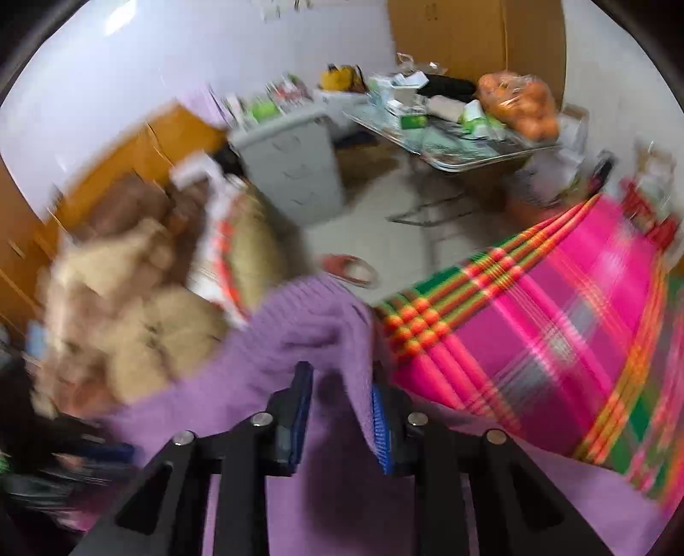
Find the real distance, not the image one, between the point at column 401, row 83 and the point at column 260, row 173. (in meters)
0.672 meters
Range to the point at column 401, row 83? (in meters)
0.595 meters
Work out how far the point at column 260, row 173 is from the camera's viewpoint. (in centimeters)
98.6 centimeters
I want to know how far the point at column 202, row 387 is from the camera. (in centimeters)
14.9 centimeters
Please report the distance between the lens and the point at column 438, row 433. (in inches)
2.6 inches
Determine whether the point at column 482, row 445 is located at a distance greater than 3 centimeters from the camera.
Yes
